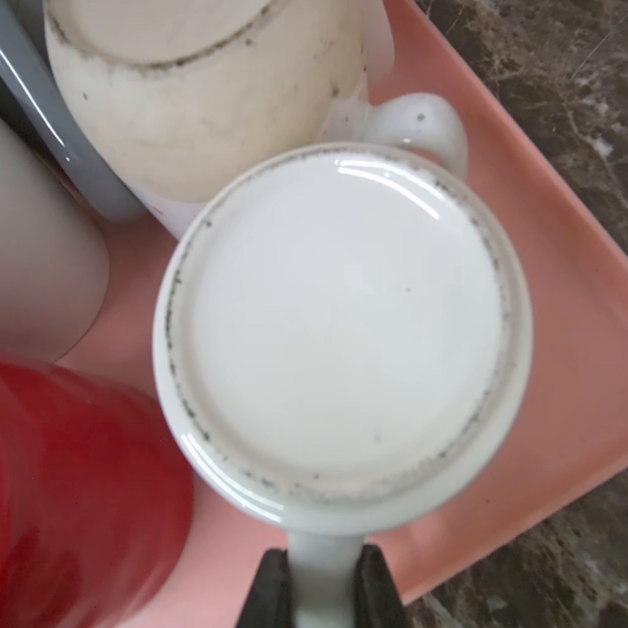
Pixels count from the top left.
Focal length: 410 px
Prompt: What's the left-right and up-down distance between where the gripper is pointing and the white mug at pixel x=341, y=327? Roughly is fine.
Response: Right by 0.00 m and up by 0.05 m.

